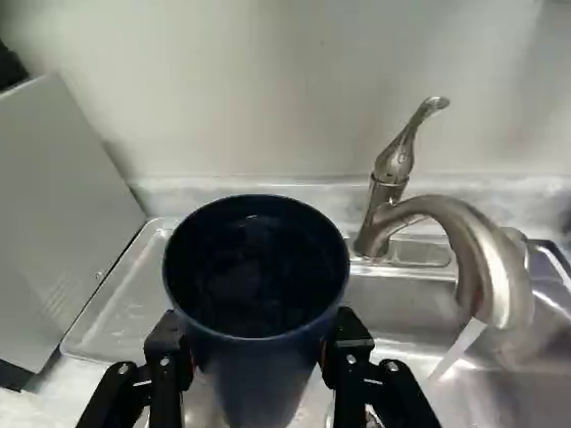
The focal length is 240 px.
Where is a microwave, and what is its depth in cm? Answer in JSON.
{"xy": [31, 224], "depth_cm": 33.3}
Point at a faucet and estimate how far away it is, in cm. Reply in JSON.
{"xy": [475, 253], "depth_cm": 19.0}
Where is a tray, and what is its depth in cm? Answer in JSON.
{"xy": [124, 303], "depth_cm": 44.8}
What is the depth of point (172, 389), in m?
0.108
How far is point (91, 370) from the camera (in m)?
0.373
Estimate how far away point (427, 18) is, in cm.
28.7
